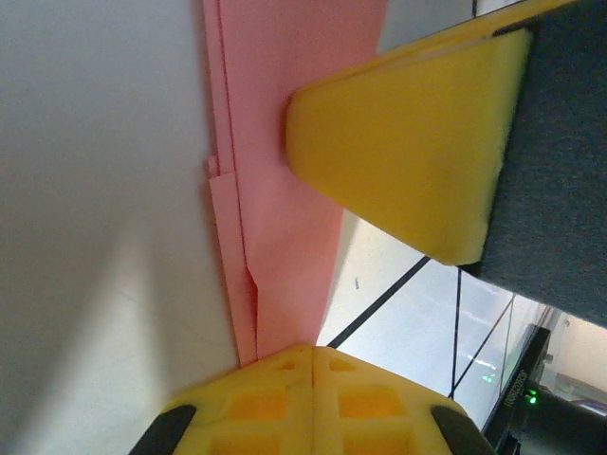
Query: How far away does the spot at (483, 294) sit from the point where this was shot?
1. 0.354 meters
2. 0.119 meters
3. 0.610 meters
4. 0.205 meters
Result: 4. 0.205 meters
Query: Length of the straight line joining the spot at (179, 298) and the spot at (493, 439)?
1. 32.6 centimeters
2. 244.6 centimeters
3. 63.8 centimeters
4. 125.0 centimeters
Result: 1. 32.6 centimeters
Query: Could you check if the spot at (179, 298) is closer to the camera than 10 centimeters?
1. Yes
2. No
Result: 1. Yes
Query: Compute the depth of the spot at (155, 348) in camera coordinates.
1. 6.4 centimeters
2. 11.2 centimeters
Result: 1. 6.4 centimeters
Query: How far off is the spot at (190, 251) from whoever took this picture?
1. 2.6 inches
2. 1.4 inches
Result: 1. 2.6 inches
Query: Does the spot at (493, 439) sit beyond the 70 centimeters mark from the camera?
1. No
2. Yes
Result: 1. No
